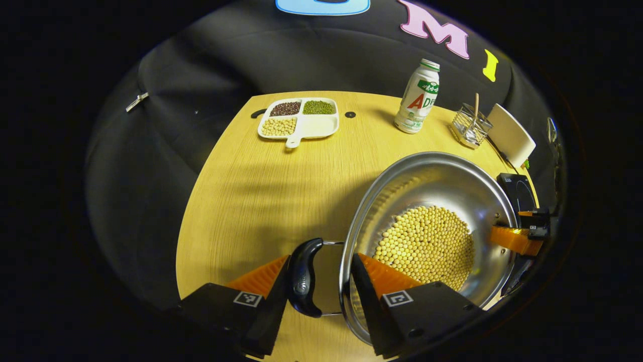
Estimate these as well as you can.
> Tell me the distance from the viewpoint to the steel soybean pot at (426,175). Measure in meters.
0.184
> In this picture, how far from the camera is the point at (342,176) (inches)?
9.6
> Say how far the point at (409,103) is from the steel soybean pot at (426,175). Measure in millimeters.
187
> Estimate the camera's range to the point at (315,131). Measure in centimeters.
28.0
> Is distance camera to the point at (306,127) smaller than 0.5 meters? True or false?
True.
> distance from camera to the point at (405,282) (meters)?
0.080
